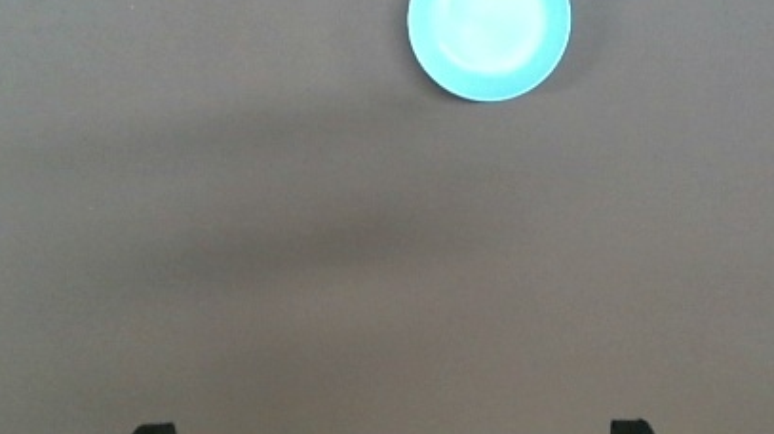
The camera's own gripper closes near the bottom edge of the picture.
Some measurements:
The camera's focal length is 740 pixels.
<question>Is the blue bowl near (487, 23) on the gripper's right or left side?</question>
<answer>right</answer>
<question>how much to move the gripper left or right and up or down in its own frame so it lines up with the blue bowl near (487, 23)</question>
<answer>right 4.9 cm / up 12.1 cm</answer>
